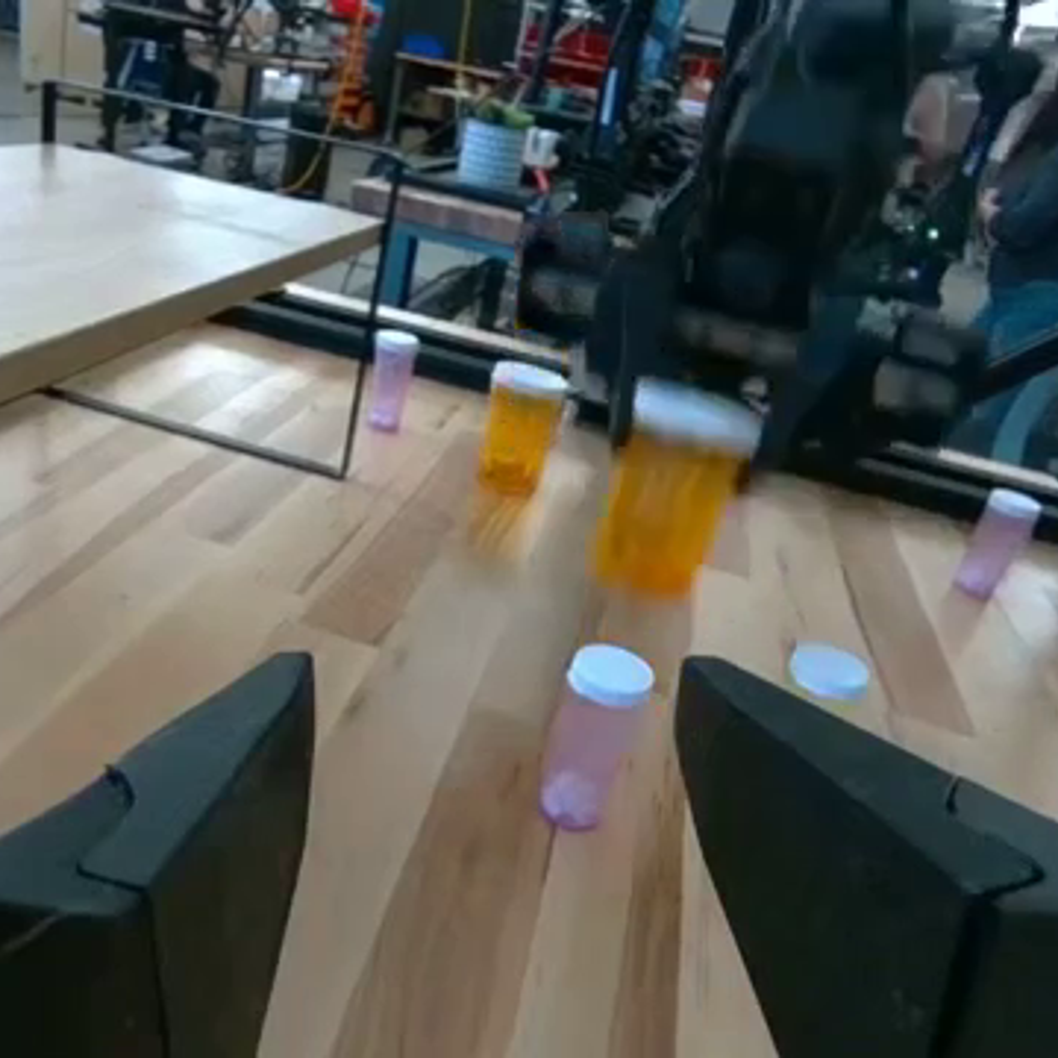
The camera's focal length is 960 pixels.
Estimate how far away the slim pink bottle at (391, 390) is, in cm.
64.3
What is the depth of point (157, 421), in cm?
57.6
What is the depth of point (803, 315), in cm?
37.0
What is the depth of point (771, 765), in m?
0.084
